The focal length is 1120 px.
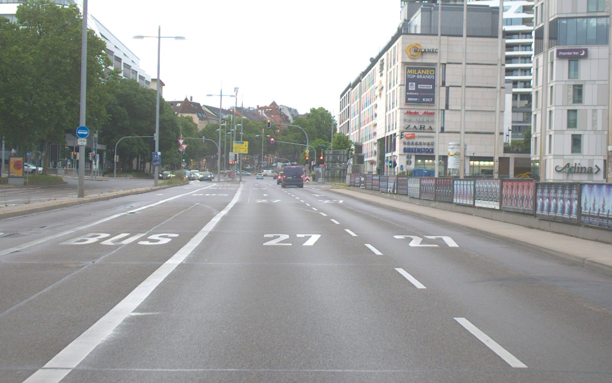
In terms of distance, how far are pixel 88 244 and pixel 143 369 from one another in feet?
46.9

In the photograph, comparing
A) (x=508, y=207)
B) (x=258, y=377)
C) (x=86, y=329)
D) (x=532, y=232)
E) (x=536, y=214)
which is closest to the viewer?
(x=258, y=377)

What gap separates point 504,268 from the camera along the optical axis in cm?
1777

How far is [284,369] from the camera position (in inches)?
340

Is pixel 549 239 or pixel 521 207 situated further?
pixel 521 207

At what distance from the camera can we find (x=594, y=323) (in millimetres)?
11390

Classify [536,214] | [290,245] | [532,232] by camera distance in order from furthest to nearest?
[536,214], [532,232], [290,245]

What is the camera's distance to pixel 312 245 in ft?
73.5

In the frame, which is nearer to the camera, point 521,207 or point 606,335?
point 606,335

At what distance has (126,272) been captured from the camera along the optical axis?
1641cm

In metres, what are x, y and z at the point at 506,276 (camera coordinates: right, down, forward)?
(2.92, 1.22, 16.36)

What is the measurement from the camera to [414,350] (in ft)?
31.6

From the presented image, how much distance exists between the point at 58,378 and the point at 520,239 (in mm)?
17192

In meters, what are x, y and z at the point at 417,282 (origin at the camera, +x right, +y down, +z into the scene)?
(1.53, 1.24, 15.44)

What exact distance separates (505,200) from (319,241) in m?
10.6

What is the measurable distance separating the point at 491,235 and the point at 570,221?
1976mm

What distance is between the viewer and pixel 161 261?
18578 mm

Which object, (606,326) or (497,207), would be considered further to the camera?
(497,207)

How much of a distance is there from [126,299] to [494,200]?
22.7m

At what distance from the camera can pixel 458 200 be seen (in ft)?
135

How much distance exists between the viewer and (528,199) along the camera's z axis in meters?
29.9

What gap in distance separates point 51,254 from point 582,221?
11.8 metres

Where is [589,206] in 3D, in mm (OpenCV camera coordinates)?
(6104, 328, 24165)
